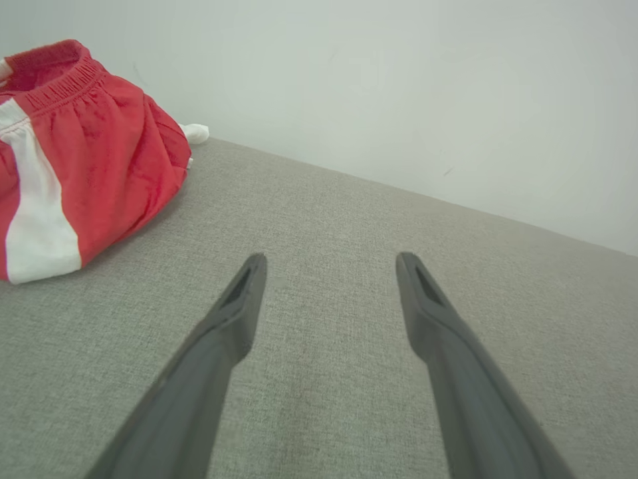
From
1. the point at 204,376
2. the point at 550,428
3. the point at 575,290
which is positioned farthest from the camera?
the point at 575,290

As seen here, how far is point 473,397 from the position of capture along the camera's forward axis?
62mm

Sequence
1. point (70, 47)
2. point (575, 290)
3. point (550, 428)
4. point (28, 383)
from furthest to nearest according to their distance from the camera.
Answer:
point (575, 290), point (70, 47), point (550, 428), point (28, 383)

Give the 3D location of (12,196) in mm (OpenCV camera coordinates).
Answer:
(-193, -27, 204)

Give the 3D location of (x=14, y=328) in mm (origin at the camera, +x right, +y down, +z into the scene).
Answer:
(-176, 51, 183)

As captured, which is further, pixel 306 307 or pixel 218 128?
pixel 218 128

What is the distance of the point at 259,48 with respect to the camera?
21.40 inches

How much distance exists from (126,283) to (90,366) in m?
0.059

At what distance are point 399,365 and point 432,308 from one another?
152mm

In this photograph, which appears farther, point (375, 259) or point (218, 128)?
point (218, 128)

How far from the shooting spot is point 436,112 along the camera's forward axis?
1.880ft

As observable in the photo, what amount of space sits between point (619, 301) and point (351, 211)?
12.91 inches

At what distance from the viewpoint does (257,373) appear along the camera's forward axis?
0.630ft

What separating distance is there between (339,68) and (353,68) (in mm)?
23

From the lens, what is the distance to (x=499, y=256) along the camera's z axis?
1.176 feet

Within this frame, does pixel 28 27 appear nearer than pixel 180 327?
No

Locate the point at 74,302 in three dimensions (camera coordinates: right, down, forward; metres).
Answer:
(-0.154, 0.040, 0.202)

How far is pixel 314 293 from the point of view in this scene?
246mm

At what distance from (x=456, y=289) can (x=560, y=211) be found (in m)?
0.533

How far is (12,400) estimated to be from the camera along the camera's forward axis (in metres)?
0.157

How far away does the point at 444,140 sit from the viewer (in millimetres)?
596

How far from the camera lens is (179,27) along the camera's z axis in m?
0.536

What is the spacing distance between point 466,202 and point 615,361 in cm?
43.4
